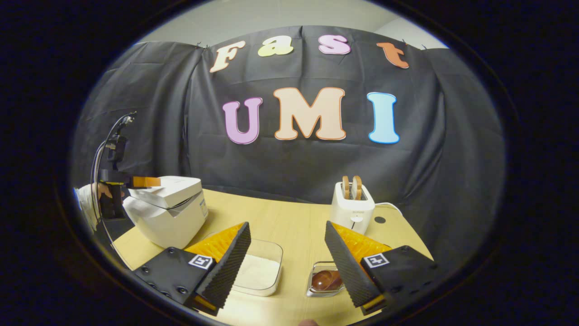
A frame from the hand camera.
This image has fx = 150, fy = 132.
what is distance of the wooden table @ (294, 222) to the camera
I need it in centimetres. 57.6 centimetres
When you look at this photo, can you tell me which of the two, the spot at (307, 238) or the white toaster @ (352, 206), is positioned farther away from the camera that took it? the spot at (307, 238)
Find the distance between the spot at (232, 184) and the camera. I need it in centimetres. 93.9 centimetres
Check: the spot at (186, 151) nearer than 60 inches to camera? yes
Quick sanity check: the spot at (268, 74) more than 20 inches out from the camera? yes
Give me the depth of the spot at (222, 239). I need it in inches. 3.8 inches
